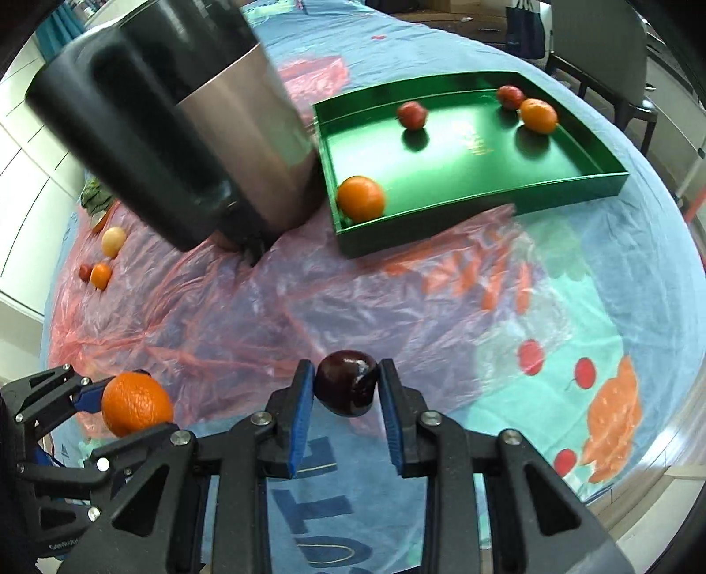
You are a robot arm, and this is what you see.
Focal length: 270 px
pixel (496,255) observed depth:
16.3cm
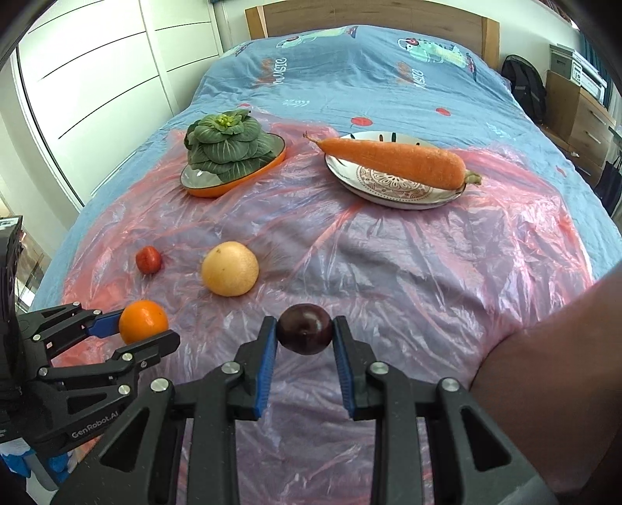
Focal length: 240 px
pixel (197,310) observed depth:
19.7cm
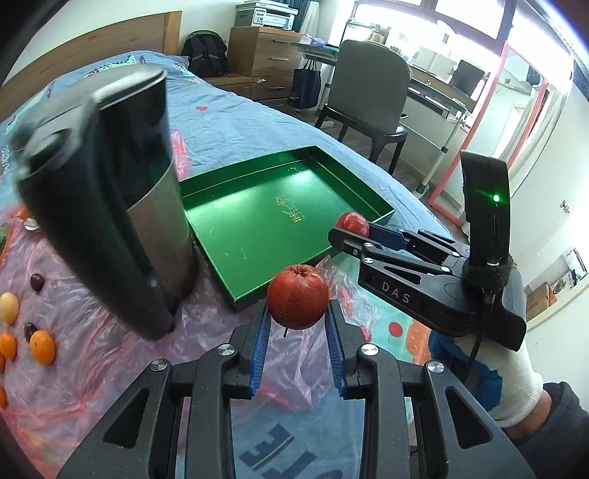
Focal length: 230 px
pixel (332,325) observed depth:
9.7cm
